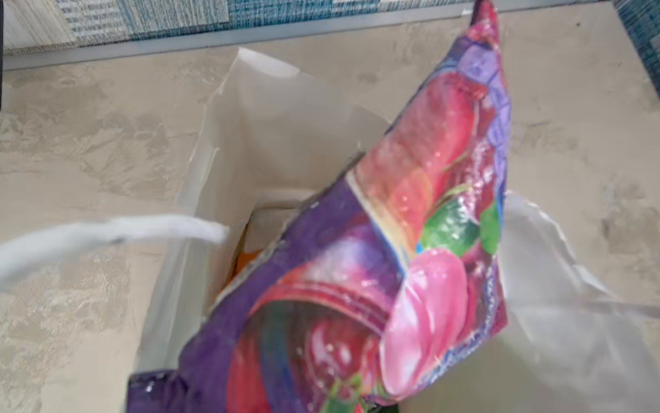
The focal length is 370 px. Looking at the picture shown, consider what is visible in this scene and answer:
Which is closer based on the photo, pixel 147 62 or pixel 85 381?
pixel 85 381

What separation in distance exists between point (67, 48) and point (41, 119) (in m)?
0.10

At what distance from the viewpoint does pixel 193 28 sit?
46.3cm

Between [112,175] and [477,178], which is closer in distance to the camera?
[477,178]

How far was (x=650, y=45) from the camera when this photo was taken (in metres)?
0.60

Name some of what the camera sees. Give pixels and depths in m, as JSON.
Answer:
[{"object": "purple snack packet", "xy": [333, 310], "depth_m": 0.066}]

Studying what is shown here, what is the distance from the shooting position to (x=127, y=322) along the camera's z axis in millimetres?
347

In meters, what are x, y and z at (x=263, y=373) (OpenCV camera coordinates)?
(-0.012, 0.026, 0.062)

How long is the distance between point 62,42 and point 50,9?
0.161 ft

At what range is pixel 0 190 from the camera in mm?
351

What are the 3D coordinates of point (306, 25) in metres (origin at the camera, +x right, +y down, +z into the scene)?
(-0.035, -0.230, 0.494)

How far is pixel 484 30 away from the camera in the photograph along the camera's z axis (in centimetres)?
9.3

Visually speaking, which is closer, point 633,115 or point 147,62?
point 147,62

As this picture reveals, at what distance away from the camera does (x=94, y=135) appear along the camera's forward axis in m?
0.39

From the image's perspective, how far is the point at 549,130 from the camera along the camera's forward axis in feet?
1.65

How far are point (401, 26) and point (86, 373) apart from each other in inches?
20.88

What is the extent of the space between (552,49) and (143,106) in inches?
21.15

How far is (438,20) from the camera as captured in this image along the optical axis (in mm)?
523
